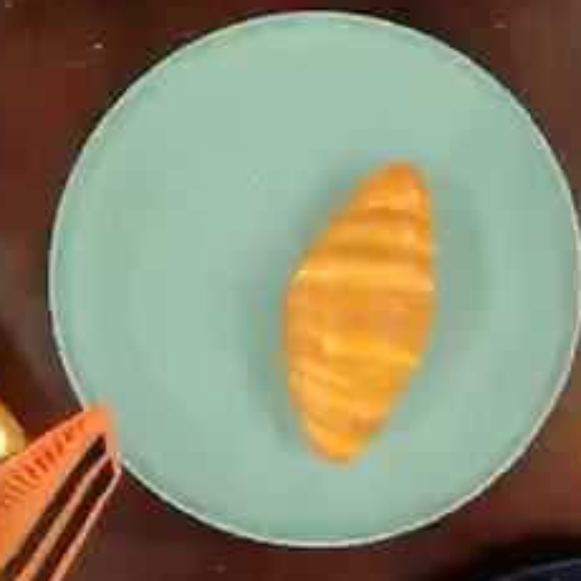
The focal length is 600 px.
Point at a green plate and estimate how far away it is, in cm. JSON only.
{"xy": [203, 188], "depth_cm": 29.8}
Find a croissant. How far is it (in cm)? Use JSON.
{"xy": [359, 301], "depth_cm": 26.1}
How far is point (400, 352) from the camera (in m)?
0.267
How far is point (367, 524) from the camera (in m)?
0.298
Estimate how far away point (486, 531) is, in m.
0.313
